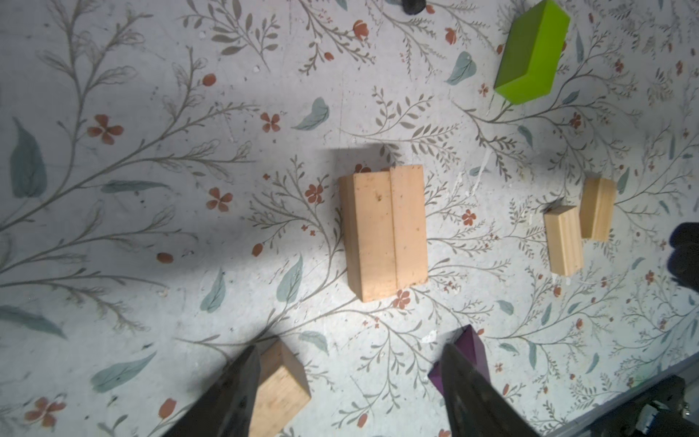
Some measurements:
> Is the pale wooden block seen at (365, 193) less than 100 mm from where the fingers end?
yes
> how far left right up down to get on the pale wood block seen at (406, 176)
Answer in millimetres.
right 38 mm; up 39 mm
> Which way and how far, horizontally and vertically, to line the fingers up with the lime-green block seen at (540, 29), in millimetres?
right 150 mm; up 125 mm
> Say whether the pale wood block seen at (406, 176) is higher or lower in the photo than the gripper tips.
higher
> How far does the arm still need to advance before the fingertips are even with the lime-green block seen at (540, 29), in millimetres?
~168 mm
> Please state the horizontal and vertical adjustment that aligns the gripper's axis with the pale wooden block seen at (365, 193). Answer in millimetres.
right 11 mm; up 34 mm
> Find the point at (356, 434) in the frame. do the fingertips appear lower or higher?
higher
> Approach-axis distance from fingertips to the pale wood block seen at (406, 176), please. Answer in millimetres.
~90 mm
